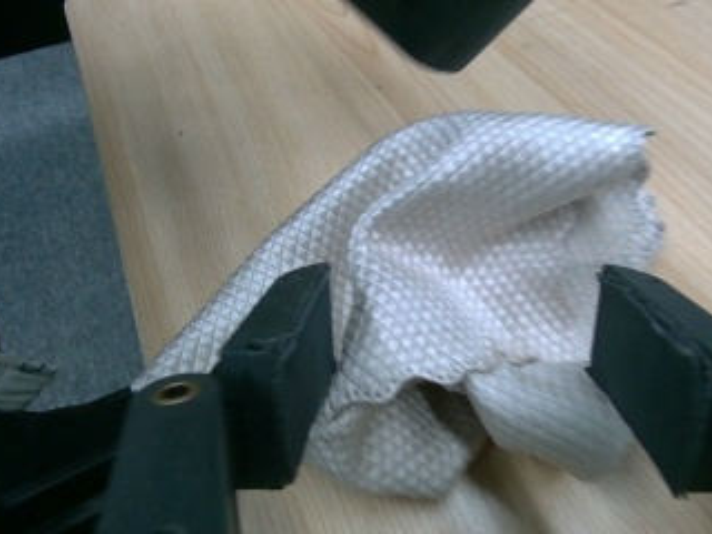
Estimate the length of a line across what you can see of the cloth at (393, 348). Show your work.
Physical size ≈ 9.4 cm
Edges: (376, 490), (422, 124)
Size in pixels = √((422 − 376)² + (490 − 124)²) = 369 px
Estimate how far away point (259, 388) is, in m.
0.068
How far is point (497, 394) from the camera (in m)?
0.090
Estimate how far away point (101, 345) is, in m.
0.854
